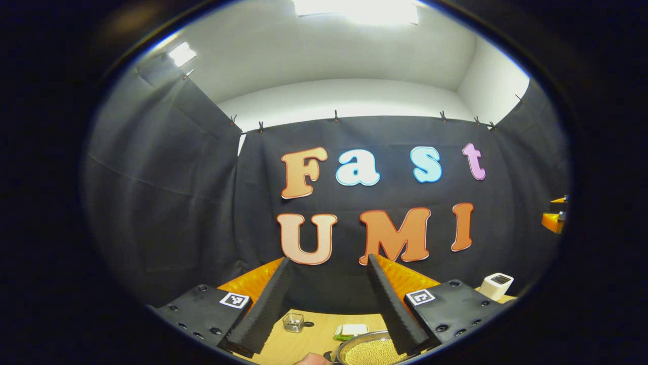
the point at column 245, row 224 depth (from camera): 73.0 centimetres
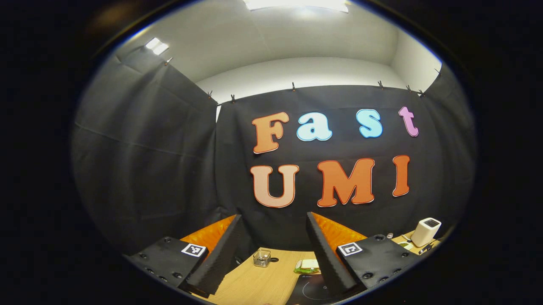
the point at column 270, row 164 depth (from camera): 82.5 centimetres
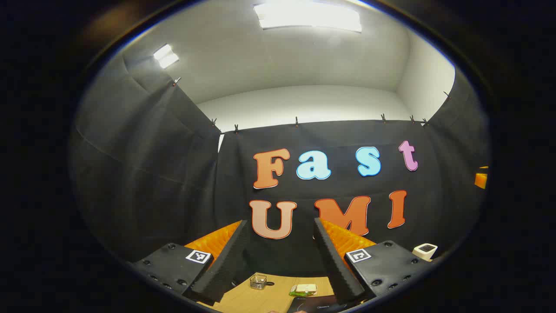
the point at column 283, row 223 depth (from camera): 74.9 centimetres
